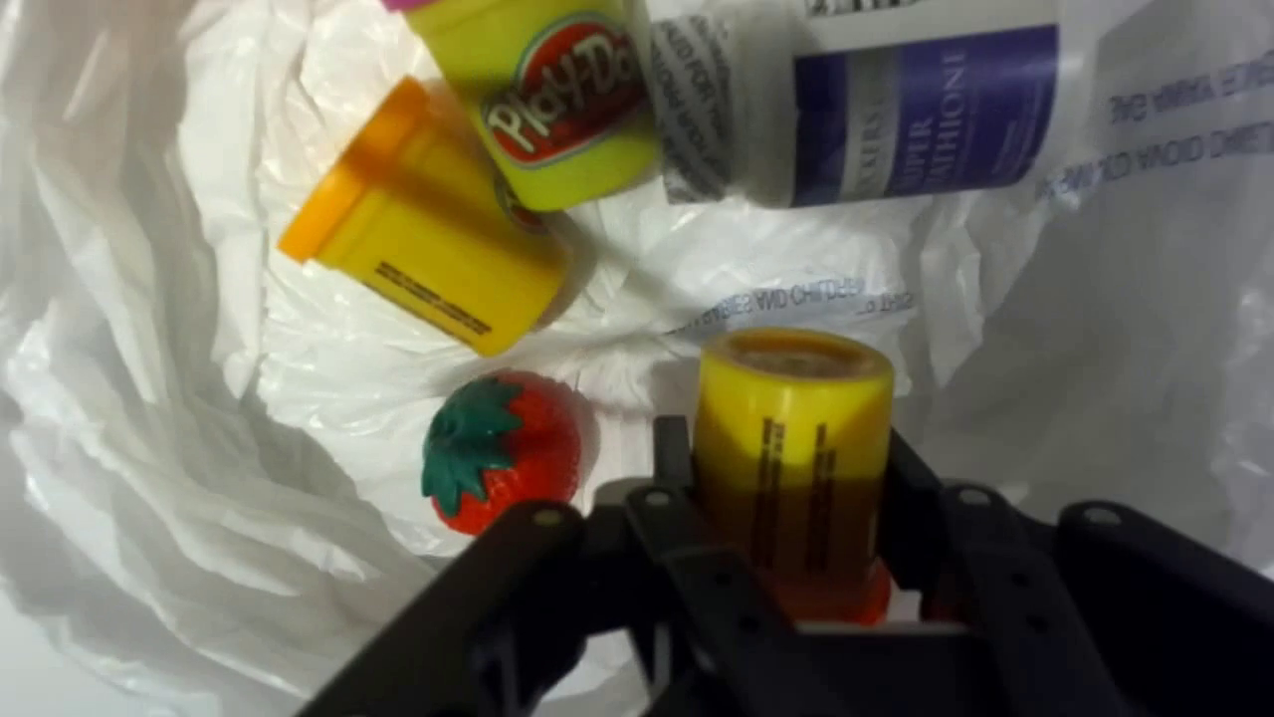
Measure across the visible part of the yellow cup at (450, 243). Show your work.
True size ~ 5.6 cm
Edges: (339, 158), (542, 314)
Size in the image = sqrt((542 - 339)**2 + (314 - 158)**2) = 256 px
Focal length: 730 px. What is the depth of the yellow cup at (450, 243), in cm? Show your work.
Distance = focal length * true size / size in the image = 730 * 5.6 / 256 = 16.0 cm
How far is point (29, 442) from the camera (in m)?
0.193
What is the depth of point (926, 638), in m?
0.094
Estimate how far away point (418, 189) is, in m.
0.160
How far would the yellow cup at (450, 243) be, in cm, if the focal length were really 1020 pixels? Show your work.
Distance = focal length * true size / size in the image = 1020 * 5.6 / 256 = 22.3 cm
